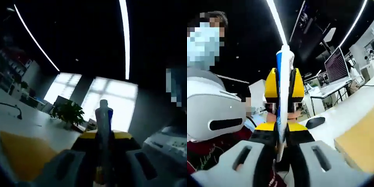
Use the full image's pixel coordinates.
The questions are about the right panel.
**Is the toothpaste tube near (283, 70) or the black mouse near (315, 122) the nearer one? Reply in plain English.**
Of the two, the toothpaste tube near (283, 70) and the black mouse near (315, 122), the one nearest the camera is the toothpaste tube.

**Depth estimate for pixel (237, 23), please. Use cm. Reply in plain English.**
Pixel (237, 23) is at a depth of 138.0 centimetres.

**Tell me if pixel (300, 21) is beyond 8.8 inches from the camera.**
Yes

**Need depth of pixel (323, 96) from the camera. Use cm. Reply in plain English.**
The distance between the lens and pixel (323, 96) is 43.3 centimetres.

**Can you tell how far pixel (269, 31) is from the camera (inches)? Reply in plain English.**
The distance from the camera to pixel (269, 31) is 80.0 inches.

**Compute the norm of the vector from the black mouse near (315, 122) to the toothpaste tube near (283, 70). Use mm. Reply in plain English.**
The Euclidean distance from the black mouse near (315, 122) to the toothpaste tube near (283, 70) measures 349 millimetres.

